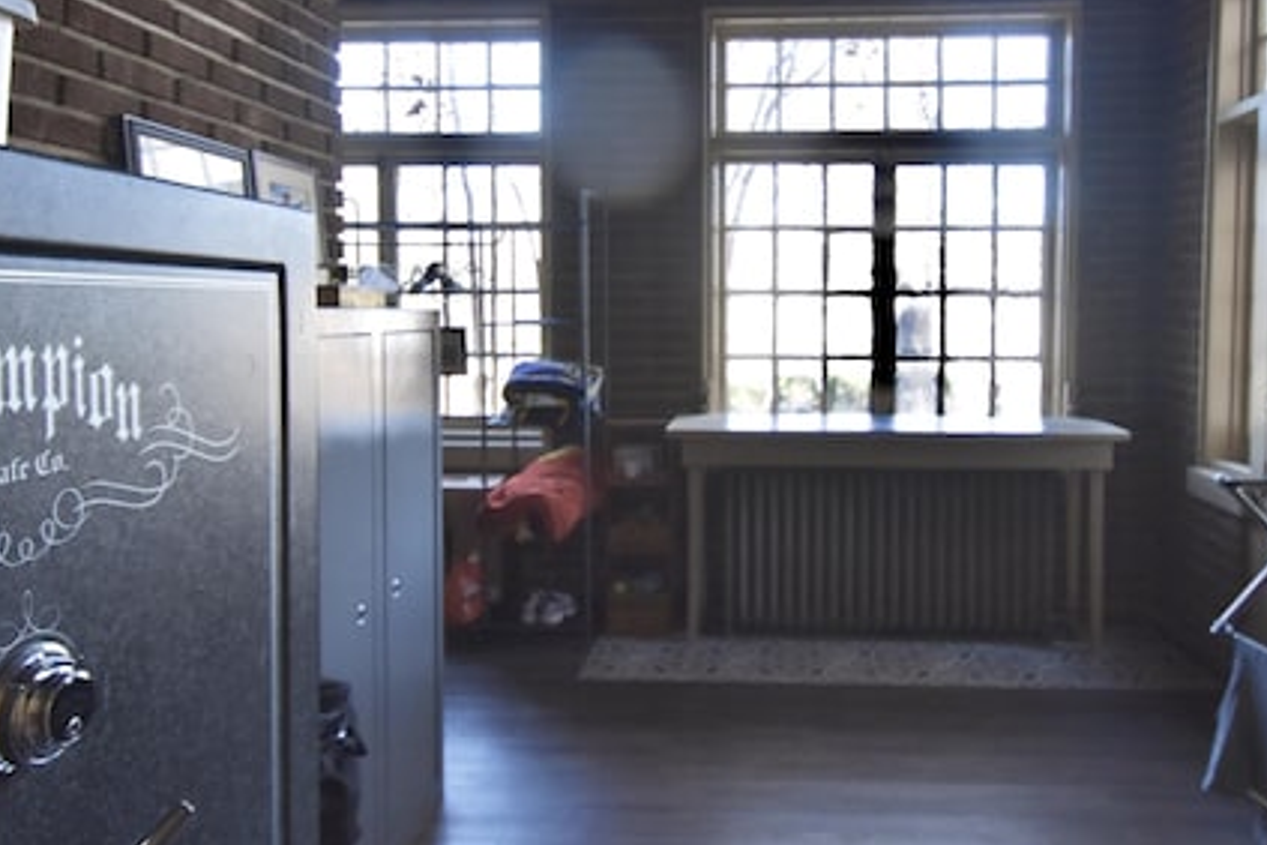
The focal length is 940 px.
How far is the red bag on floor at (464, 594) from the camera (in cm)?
388.9
